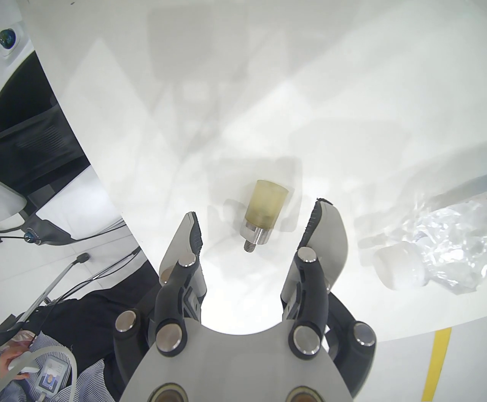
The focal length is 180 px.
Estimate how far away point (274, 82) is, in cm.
12.5
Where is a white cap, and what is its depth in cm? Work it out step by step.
Location: (395, 267)
Opposite edges: (377, 275), (423, 260)
Size in pixels = √((423 - 377)² + (275 - 260)²) = 48 px
Physical size ≈ 3.1 cm
Depth = focal length · physical size / size in pixels = 180 · 3.1 / 48 = 11.6 cm
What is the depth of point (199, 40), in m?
0.121
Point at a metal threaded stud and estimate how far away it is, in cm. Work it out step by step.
Location: (264, 212)
Opposite edges: (247, 250), (274, 183)
Size in pixels = √((274 - 247)² + (250 - 183)²) = 72 px
Physical size ≈ 6.2 cm
Depth = focal length · physical size / size in pixels = 180 · 6.2 / 72 = 15.5 cm
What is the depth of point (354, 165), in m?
0.138
